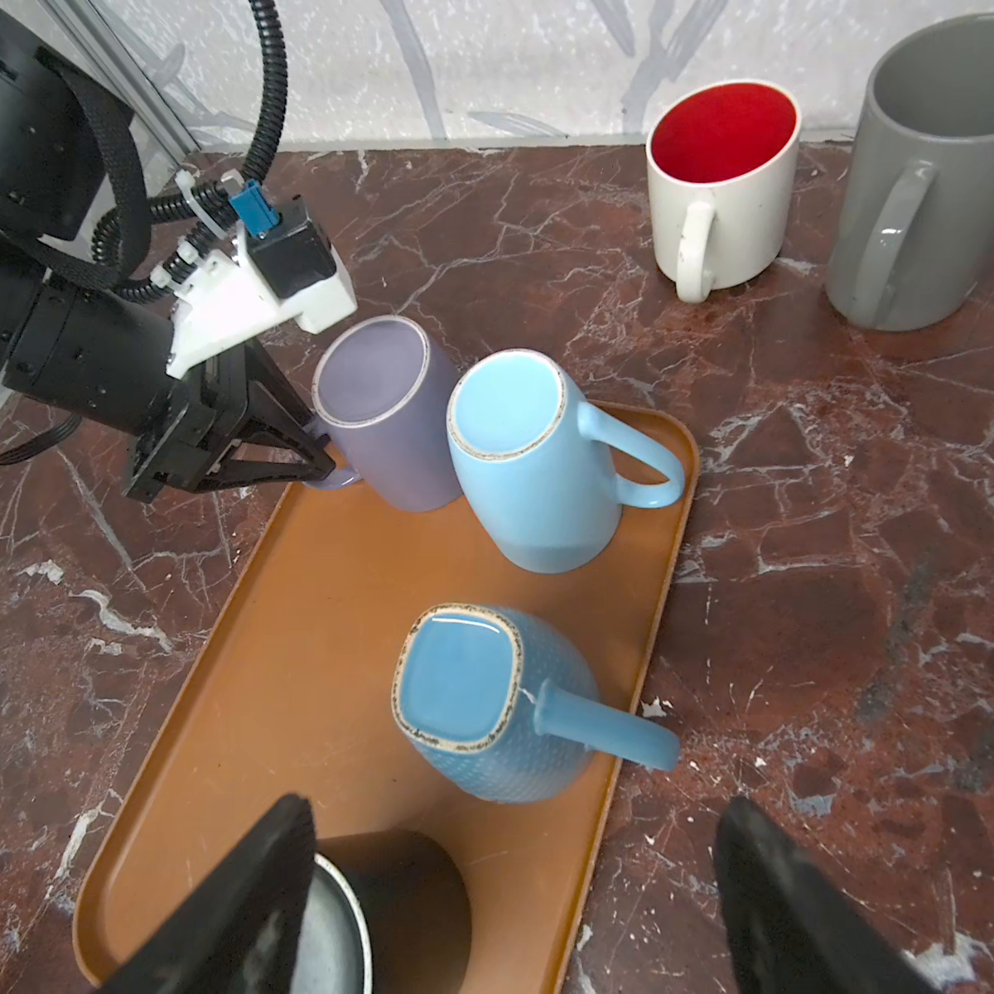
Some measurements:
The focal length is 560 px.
Query: A sideways reach starts at the white ceramic mug at (722, 142) and ends at the lilac ceramic mug at (386, 378). Which image direction is that, right or left? Format: JSON
Result: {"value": "left"}
Query: Would the white ceramic mug at (722, 142) have to move leftward in the picture to reach its centre? Format: JSON
Result: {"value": "yes"}
Query: After a horizontal flip (left swapped with right), which half of the image would the part of the tray at (281, 719) be in, left or right? Format: JSON
Result: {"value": "right"}
Query: Suppose the photo fades out column by column, beginning on the right. Is the tray at (281, 719) gone before the middle of the picture? Format: JSON
Result: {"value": "no"}
